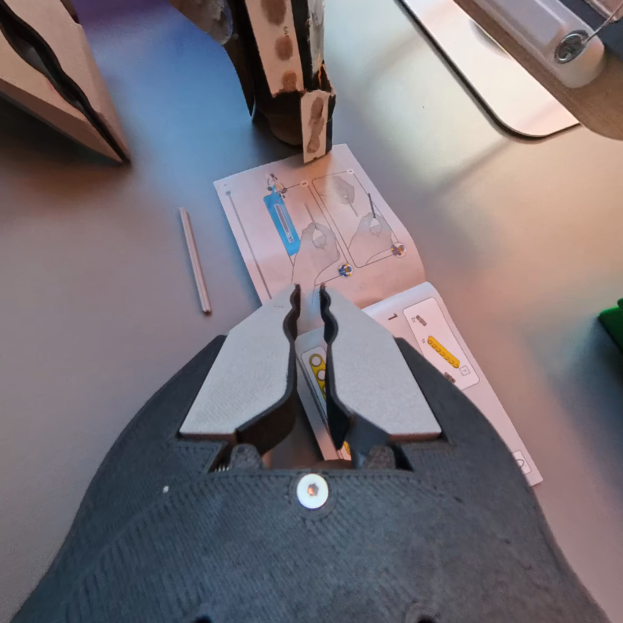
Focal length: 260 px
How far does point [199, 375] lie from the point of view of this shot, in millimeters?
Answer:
79 millimeters, roughly.
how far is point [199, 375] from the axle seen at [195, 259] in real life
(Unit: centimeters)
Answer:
Straight line: 10.0 centimeters.
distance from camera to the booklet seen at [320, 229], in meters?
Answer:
Roughly 0.172 meters.
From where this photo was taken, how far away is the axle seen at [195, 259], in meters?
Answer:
That's 0.158 meters.
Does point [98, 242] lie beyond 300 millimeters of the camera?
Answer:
no
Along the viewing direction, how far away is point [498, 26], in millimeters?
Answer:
About 150 millimeters from the camera.
